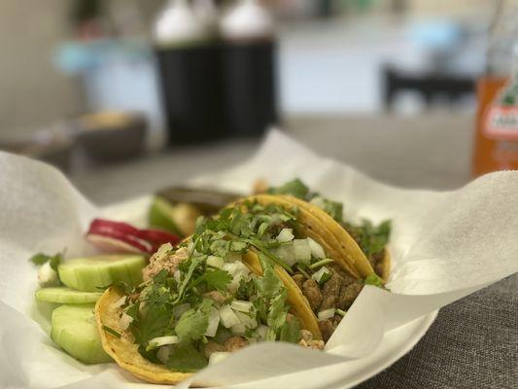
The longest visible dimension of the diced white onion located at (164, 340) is 0.018 m.
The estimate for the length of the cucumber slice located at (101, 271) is 0.058 m.
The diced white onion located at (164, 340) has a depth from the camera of 0.442 m.
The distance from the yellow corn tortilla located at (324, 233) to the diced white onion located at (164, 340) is 0.129 m.
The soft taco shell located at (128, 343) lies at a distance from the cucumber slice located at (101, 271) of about 0.083 m.
